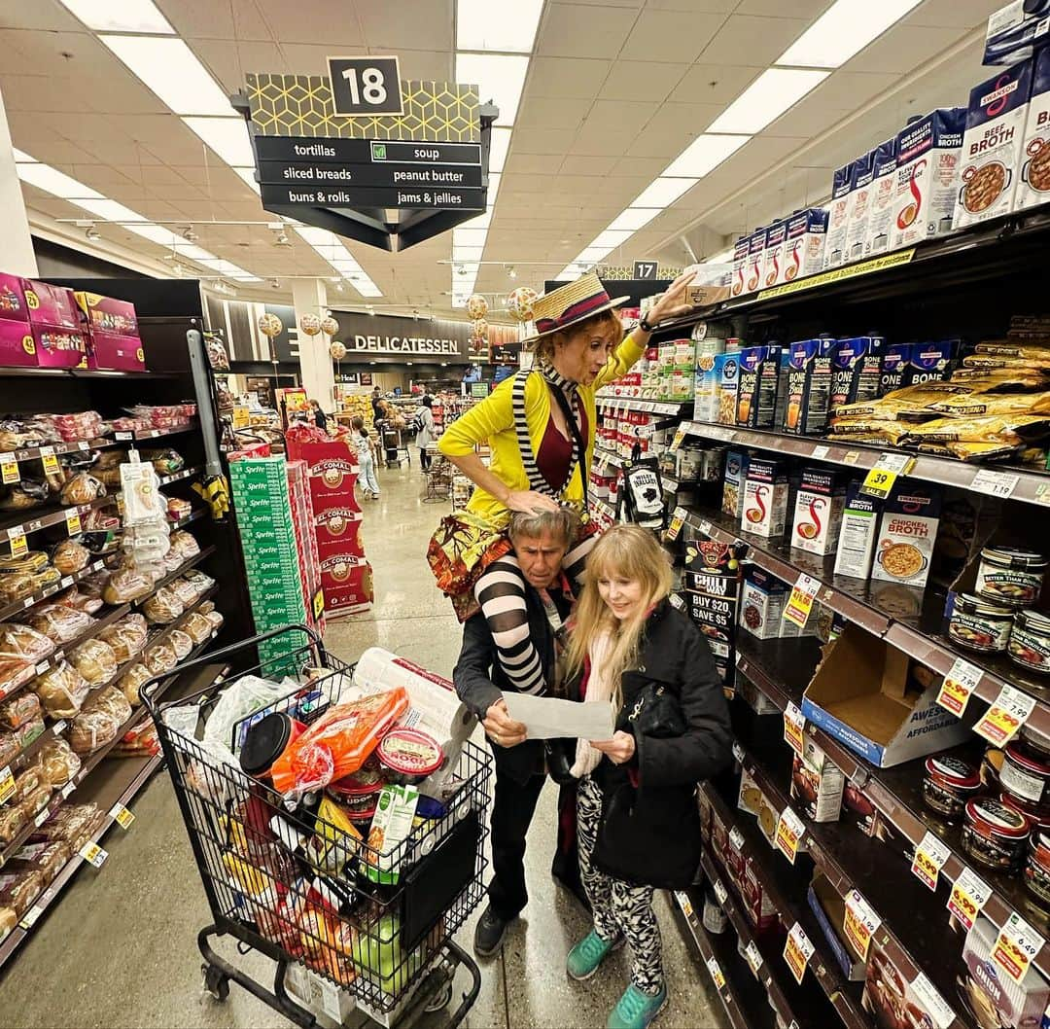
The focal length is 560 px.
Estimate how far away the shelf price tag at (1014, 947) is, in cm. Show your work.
Opposite edges: (1032, 927), (1000, 969)
Real span: about 8.5 cm
Span in pixels = sqrt((1032 - 1000)^2 + (969 - 927)^2) = 53 px
Distance from the camera = focal length * real span / span in pixels = 560 * 8.5 / 53 = 89.8 cm
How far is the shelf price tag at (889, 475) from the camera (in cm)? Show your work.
Opposite edges: (901, 454), (869, 496)
Real span: about 11.3 cm
Span in pixels = sqrt((901 - 869)^2 + (496 - 454)^2) = 53 px
Distance from the camera = focal length * real span / span in pixels = 560 * 11.3 / 53 = 119.4 cm
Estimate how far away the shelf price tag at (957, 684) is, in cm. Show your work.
Opposite edges: (970, 663), (946, 711)
Real span: about 9.9 cm
Span in pixels = sqrt((970 - 946)^2 + (711 - 663)^2) = 54 px
Distance from the camera = focal length * real span / span in pixels = 560 * 9.9 / 54 = 102.7 cm
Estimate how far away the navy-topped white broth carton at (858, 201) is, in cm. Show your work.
Opposite edges: (864, 154), (853, 262)
Real span: about 27.4 cm
Span in pixels = sqrt((864 - 853)^2 + (262 - 154)^2) = 109 px
Distance from the camera = focal length * real span / span in pixels = 560 * 27.4 / 109 = 140.8 cm
